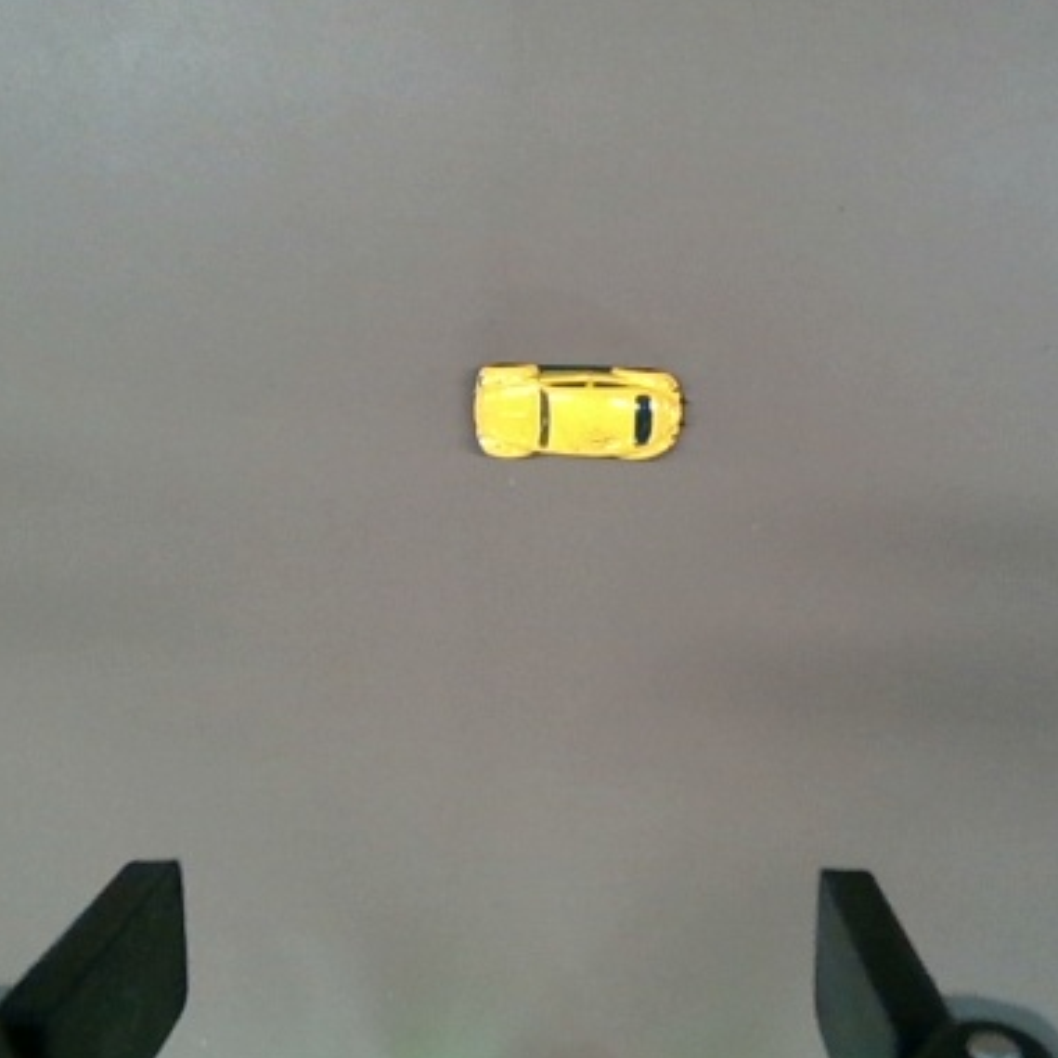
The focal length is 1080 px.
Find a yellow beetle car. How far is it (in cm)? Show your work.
Pixel: (577, 413)
Edges: (474, 409), (682, 414)
Size in the image = √((682 - 474)² + (414 - 409)²) = 208 px
True size ≈ 10.6 cm
Depth = focal length × true size / size in the image = 1080 × 10.6 / 208 = 55.0 cm
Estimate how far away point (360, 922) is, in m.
0.654
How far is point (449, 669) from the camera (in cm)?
61.0
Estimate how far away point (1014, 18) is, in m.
0.516
